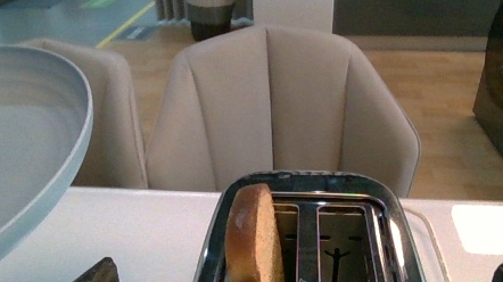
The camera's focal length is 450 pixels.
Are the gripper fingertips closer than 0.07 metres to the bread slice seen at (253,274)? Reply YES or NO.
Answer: NO.
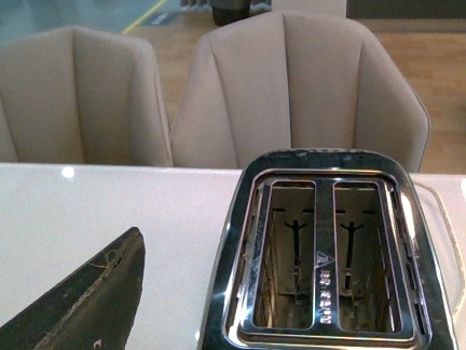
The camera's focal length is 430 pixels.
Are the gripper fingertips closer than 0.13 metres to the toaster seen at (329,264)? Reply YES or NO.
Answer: NO.
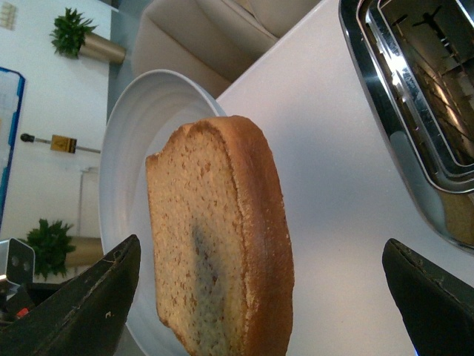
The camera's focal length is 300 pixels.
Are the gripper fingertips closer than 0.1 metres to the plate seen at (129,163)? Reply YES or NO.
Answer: NO.
